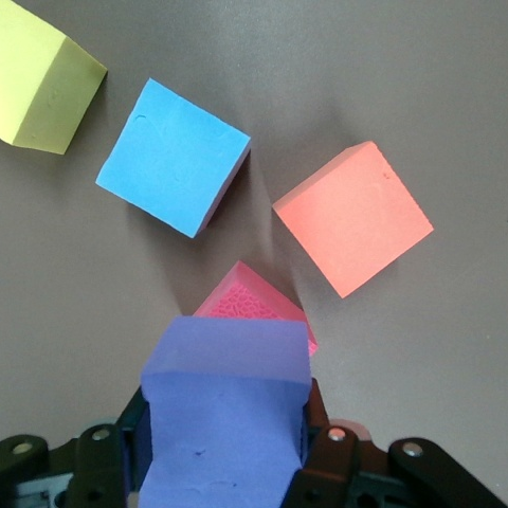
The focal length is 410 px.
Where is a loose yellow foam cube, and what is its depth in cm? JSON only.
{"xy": [8, 69], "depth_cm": 20.2}
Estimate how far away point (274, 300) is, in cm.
24.9
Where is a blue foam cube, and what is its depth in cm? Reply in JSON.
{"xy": [175, 156], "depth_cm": 21.1}
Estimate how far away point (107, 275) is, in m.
0.282
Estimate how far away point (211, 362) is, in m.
0.139
